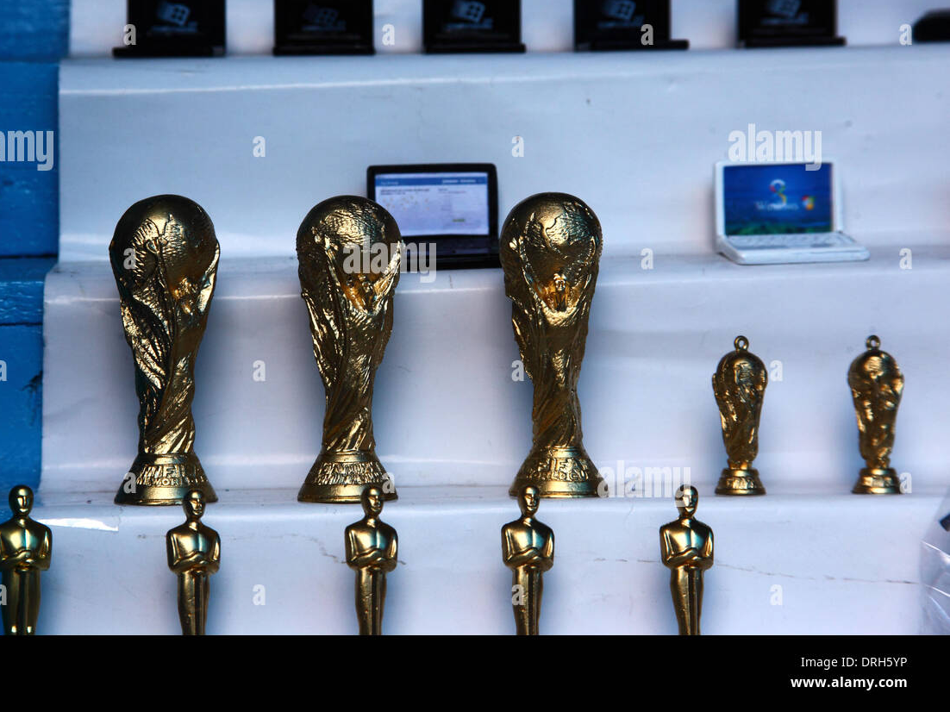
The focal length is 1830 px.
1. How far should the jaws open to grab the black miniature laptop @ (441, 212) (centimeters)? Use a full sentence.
The width across the black miniature laptop @ (441, 212) works out to 4.7 centimeters.
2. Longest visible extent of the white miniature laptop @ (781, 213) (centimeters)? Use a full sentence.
Based on the photo, the length of the white miniature laptop @ (781, 213) is estimated at 6.3 centimeters.
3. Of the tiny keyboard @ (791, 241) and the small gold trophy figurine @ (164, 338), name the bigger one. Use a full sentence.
In reality, between the tiny keyboard @ (791, 241) and the small gold trophy figurine @ (164, 338), the bigger object is the small gold trophy figurine.
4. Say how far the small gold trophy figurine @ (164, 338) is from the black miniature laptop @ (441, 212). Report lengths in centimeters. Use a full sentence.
The 3D distance between the small gold trophy figurine @ (164, 338) and the black miniature laptop @ (441, 212) comes to 13.1 centimeters.
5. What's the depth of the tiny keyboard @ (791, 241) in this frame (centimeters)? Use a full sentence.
The camera is separated from the tiny keyboard @ (791, 241) by 69.7 centimeters.
